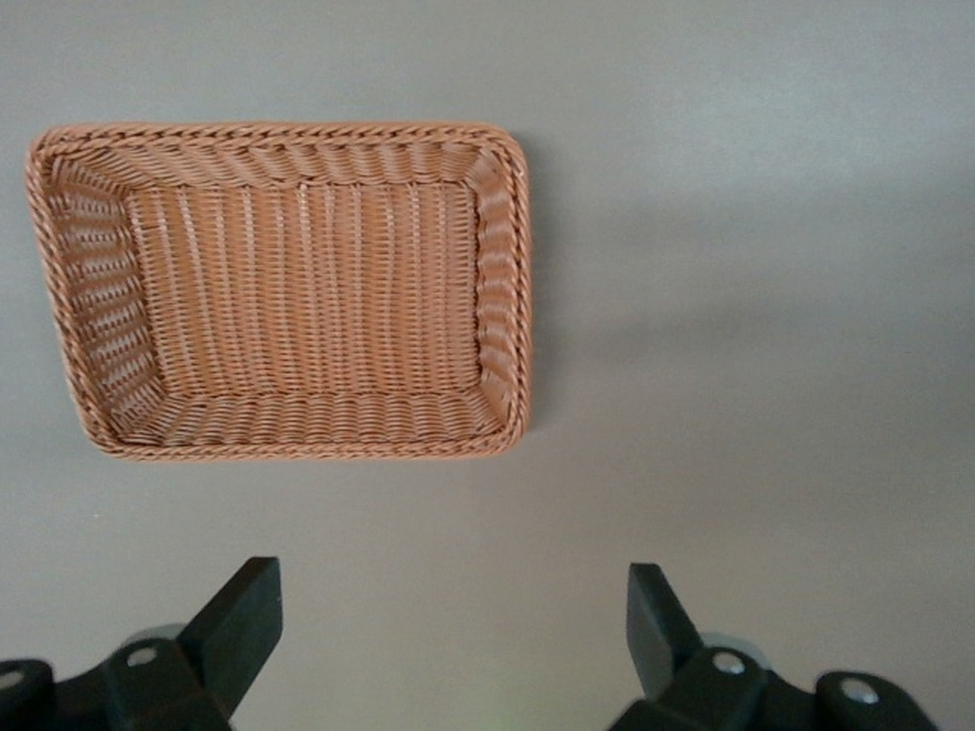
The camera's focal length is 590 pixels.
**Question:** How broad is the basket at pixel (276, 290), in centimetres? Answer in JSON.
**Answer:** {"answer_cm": 34.4}

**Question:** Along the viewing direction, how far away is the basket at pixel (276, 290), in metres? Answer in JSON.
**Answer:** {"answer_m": 0.482}

